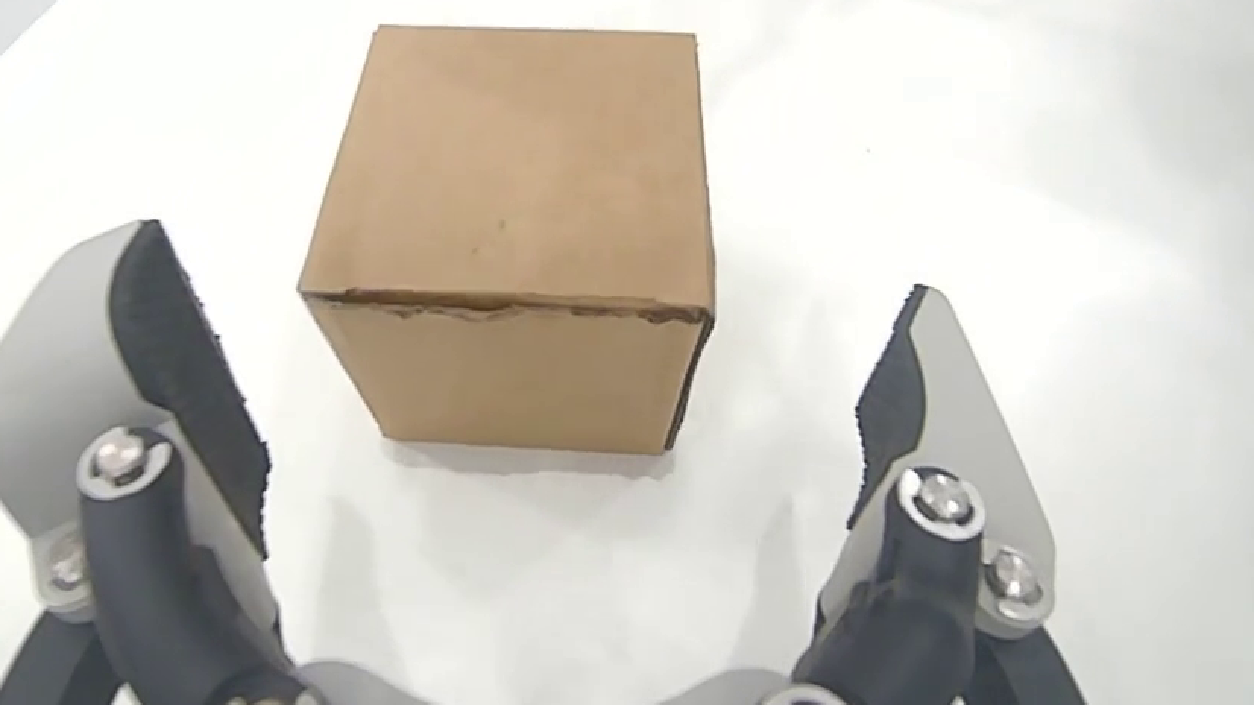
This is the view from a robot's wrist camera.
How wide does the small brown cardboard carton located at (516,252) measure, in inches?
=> 3.2 in.
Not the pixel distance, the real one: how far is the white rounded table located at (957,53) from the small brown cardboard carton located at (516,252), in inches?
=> 9.4 in.
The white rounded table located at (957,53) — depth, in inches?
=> 11.4 in.
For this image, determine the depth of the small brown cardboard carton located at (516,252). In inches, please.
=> 5.7 in.
